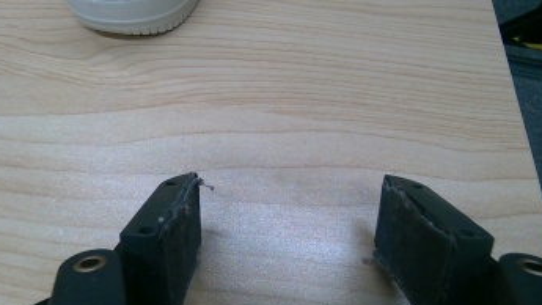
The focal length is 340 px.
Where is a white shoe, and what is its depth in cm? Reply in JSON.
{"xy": [115, 16], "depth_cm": 14.9}
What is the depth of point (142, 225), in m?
0.07
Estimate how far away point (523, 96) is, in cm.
87.8
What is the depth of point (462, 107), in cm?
13.7
